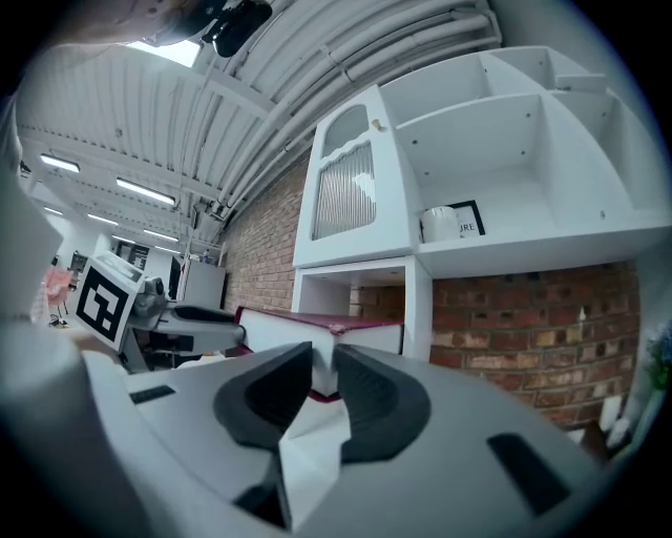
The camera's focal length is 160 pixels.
Who is nearer to the camera, pixel column 345, row 310 or pixel column 369, row 270? -> pixel column 369, row 270
Depth to pixel column 214, row 142, please. Measure in centimetres. Number only. -> 135.6
How far is pixel column 434, row 205 from where the picture was taken, in centimetres? Number only. -> 41.5
i need the depth for pixel column 272, row 364
Measure in centimetres. Number only. -> 7.4
What's the z-distance of pixel column 313, row 186 from the camera, in centimetres? Number only. -> 42.8
How much distance separates the camera from pixel column 441, row 142, in centimetres? Number only. -> 28.7
